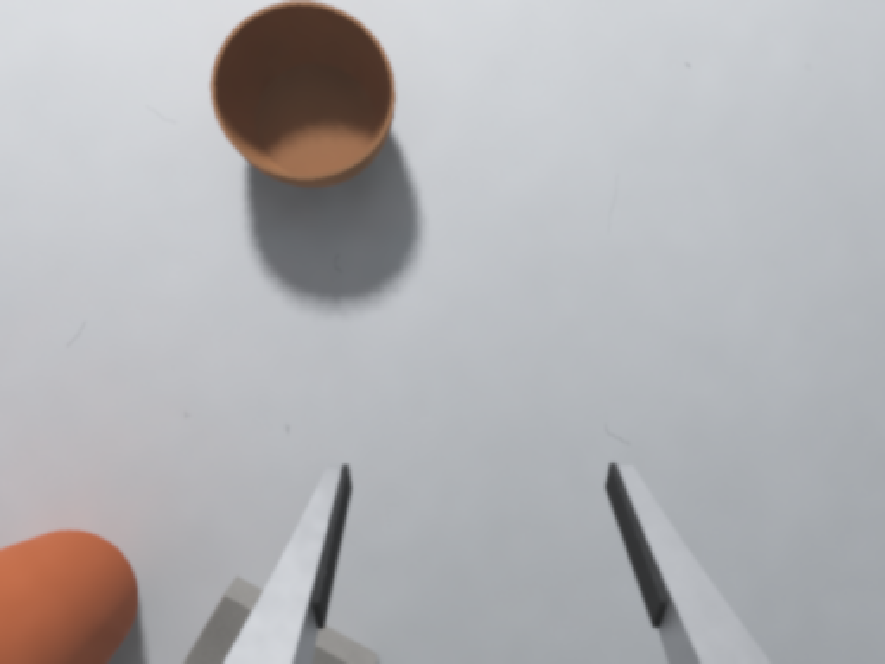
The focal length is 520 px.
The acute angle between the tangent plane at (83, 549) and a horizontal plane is 85 degrees.
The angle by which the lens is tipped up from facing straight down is 5 degrees.
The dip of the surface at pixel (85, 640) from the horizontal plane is 87 degrees.
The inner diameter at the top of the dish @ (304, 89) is 5.2 cm.
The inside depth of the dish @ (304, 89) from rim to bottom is 2.1 cm.
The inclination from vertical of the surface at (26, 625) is 1 degree.
